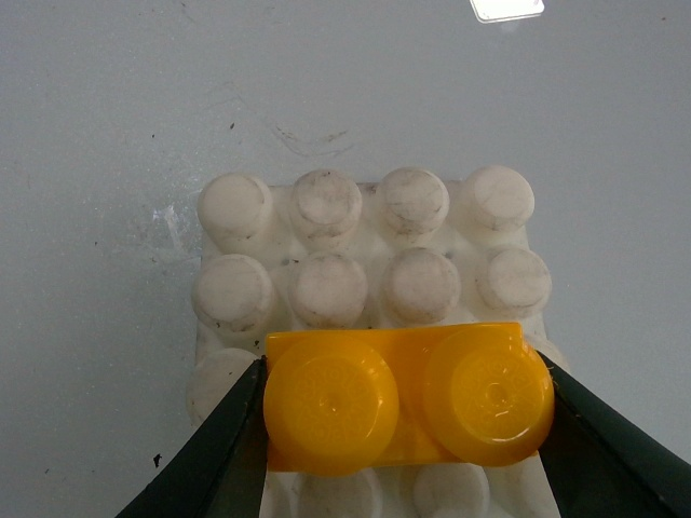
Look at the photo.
please estimate depth for the yellow block at pixel 405,400
(in m) A rough figure will do. Reply in plain English.

Roughly 0.09 metres.

i need the depth for the point at 504,71
(in m) A rough figure will do. Reply in plain English.

Maybe 0.22 metres.

What's the depth to the point at 299,441 (m)? A rough figure will do. Reply in plain English.

The camera is 0.08 metres from the point at 299,441.

Could you estimate how far the point at 312,492 is from the camera (m)? A rough figure will do. Reply in plain English.

Approximately 0.11 metres.

Please report the distance between the lens and the point at 95,317. (in m) A rough figure will do. Reply in plain English.

Maybe 0.18 metres.

Looking at this photo, what's the depth of the point at 156,235 (m)? A rough figure will do. Reply in plain English.

It's about 0.19 metres away.

